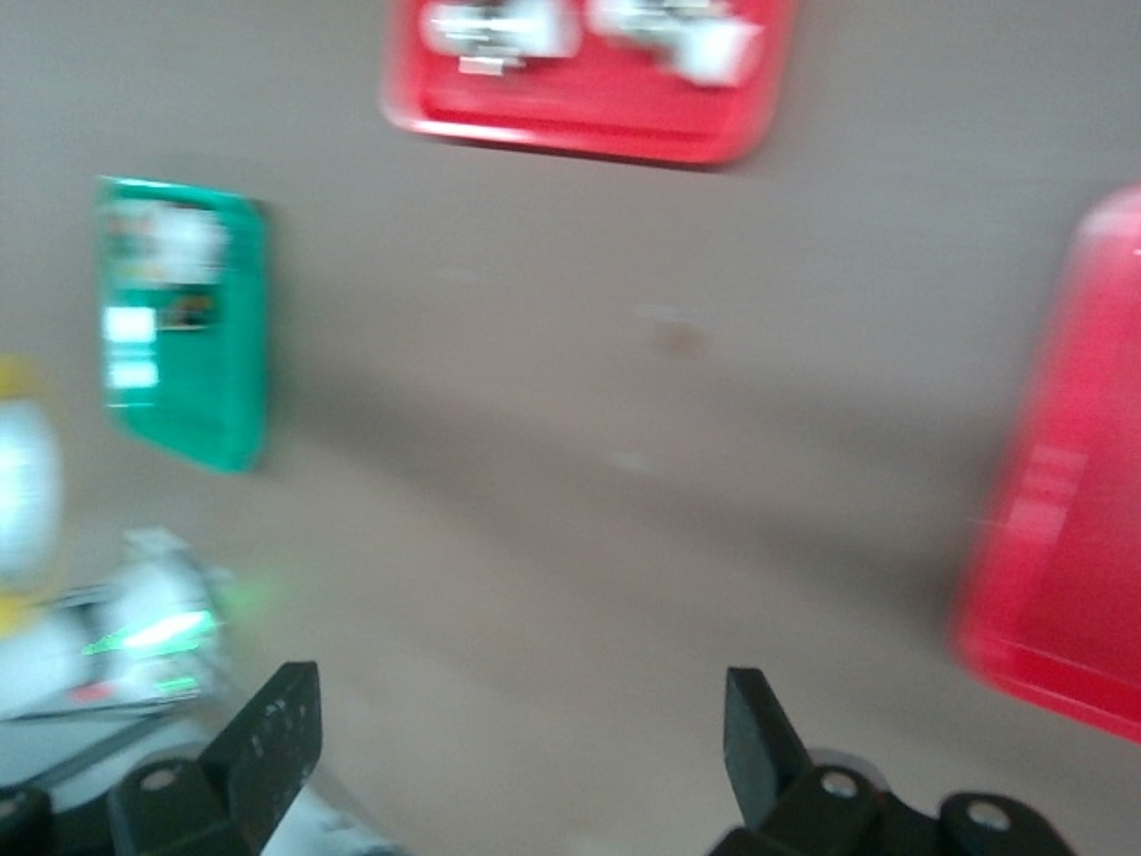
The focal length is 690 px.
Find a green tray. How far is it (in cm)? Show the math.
Position in the image: (180, 248)
Opposite edges: (180, 186), (180, 453)
Size in the image = 453 − 186 = 267 px
True size ≈ 33.3 cm
Distance from the camera = focal length × true size ÷ size in the image = 690 × 33.3 ÷ 267 = 86.1 cm
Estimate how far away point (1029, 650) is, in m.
0.473
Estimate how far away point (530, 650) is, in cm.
70.4
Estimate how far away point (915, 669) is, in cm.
51.9
